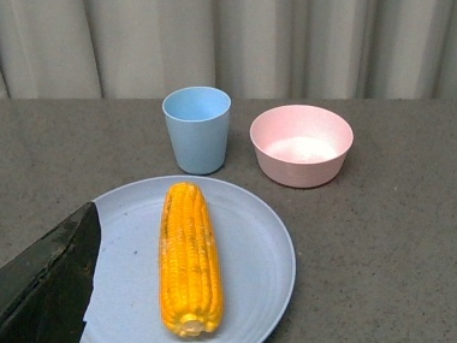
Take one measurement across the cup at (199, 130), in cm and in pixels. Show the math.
Actual span ≈ 6.7 cm
Endpoints: (167, 130), (227, 130)
Span in the image = 227 − 167 = 60 px
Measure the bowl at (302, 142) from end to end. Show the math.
Actual span ≈ 11.3 cm
Endpoints: (254, 146), (350, 146)
Span in the image = 350 − 254 = 96 px
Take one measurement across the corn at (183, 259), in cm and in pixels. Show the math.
Actual span ≈ 4.7 cm
Endpoints: (159, 261), (216, 257)
Span in the image = √((216 − 159)² + (261 − 257)²) = 57 px
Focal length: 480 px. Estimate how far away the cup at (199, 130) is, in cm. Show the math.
Depth = focal length × actual span / span in the image = 480 × 6.7 / 60 = 53.6 cm
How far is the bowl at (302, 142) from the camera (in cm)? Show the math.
Depth = focal length × actual span / span in the image = 480 × 11.3 / 96 = 56.5 cm
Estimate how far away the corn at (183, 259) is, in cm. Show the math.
Depth = focal length × actual span / span in the image = 480 × 4.7 / 57 = 39.6 cm
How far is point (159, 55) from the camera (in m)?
0.688
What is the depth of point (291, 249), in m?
0.423
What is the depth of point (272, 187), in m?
0.543
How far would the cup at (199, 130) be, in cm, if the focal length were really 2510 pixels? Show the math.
Depth = focal length × actual span / span in the image = 2510 × 6.7 / 60 = 280.3 cm
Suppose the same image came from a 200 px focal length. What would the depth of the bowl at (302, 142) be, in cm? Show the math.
Depth = focal length × actual span / span in the image = 200 × 11.3 / 96 = 23.5 cm
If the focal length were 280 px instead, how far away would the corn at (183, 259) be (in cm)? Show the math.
Depth = focal length × actual span / span in the image = 280 × 4.7 / 57 = 23.1 cm
